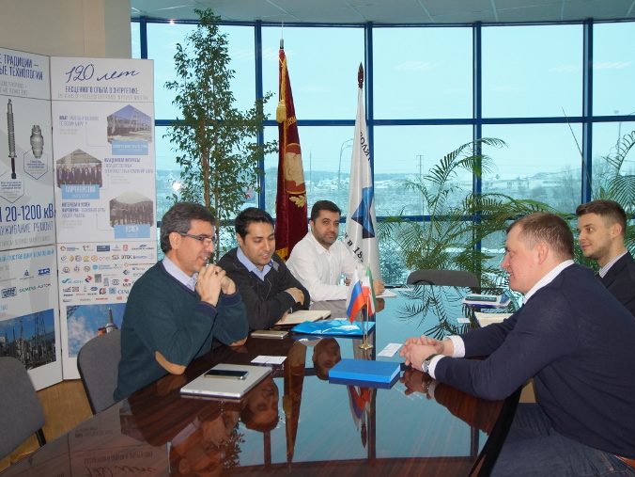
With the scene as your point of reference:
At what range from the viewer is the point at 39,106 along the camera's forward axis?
438 centimetres

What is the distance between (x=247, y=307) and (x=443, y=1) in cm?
447

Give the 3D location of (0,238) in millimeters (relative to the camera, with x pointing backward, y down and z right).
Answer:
(-4114, 0, -2166)

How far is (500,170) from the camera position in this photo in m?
6.99

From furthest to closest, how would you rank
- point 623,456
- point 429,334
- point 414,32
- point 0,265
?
point 414,32 → point 0,265 → point 429,334 → point 623,456

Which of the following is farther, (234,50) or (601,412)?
(234,50)

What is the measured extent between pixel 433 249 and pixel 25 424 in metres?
4.94

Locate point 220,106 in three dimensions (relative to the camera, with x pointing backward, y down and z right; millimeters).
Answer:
(-5574, -1227, -906)

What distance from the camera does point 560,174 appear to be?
7.01 meters

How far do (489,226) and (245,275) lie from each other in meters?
3.45

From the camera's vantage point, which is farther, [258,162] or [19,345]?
[258,162]

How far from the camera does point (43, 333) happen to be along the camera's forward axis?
4.43m

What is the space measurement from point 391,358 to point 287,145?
13.4ft

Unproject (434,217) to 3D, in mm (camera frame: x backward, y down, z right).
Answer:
(-6635, -231, 1309)

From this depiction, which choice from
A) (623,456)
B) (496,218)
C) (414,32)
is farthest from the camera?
(414,32)

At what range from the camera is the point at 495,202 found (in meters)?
6.06

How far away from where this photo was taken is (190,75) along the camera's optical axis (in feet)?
18.5

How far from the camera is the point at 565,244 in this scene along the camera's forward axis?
2.01 m

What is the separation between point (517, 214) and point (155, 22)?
173 inches

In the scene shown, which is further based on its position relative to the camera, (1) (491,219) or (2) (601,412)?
(1) (491,219)

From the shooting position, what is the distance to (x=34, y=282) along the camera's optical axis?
14.3 ft

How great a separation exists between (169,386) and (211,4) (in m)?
4.93

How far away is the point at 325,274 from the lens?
436cm
